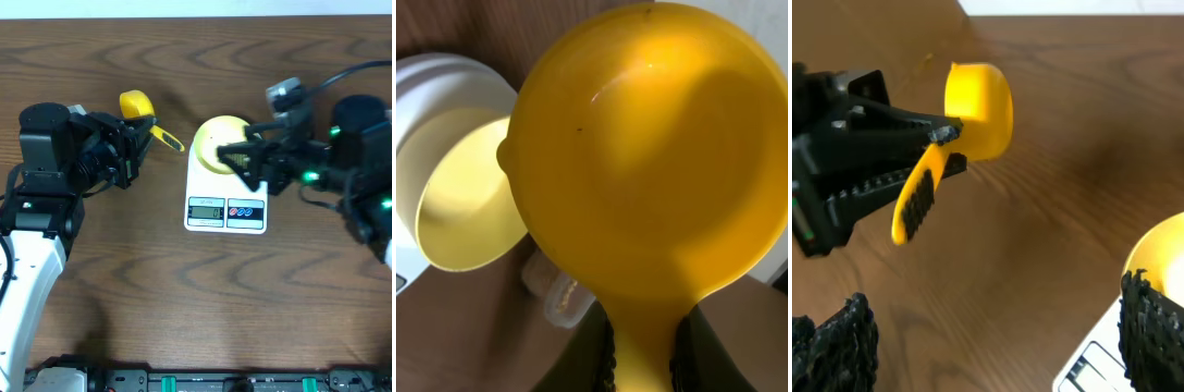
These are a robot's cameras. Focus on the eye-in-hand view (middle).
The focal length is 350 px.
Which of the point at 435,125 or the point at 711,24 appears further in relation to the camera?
the point at 435,125

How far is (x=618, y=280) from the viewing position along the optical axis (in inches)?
3.30

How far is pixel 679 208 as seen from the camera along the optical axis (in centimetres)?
9.4

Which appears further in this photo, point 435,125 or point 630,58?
point 435,125

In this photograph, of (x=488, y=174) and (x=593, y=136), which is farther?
(x=488, y=174)

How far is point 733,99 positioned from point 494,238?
24.8 centimetres

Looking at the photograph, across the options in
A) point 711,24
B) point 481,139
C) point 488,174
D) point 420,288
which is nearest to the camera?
point 711,24

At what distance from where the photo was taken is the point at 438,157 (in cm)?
21.5

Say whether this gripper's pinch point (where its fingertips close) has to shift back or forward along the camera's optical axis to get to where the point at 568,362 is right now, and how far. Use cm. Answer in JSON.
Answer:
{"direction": "back", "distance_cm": 3.1}

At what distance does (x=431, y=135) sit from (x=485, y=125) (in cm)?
3.4

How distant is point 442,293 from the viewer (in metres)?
0.400

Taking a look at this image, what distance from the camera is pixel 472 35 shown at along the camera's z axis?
0.288 meters

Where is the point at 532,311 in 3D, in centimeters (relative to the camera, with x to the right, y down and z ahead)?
(-9.6, 19.4, 61.4)

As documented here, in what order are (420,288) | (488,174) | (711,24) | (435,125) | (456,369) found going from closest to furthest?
(711,24) → (435,125) → (488,174) → (420,288) → (456,369)

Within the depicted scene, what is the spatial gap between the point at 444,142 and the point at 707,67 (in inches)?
6.98

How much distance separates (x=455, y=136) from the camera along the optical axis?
0.728 feet

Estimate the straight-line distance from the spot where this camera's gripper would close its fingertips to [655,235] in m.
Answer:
0.023

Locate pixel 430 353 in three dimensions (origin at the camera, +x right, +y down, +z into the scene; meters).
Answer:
(-0.180, 0.179, 0.431)

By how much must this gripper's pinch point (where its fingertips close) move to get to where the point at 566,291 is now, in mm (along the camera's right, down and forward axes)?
(-47, 97, 403)

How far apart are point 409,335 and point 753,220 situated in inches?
15.75

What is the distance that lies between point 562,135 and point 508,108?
0.215 meters

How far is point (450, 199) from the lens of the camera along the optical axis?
0.288 m

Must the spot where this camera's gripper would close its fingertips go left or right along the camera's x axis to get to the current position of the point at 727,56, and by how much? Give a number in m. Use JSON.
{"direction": "right", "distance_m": 0.018}

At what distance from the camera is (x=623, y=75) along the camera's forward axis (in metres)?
0.090

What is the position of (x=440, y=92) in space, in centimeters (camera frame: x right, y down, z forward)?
(-9.7, -6.8, 24.7)

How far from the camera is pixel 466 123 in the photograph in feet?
0.766

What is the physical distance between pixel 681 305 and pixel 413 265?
11.45 inches
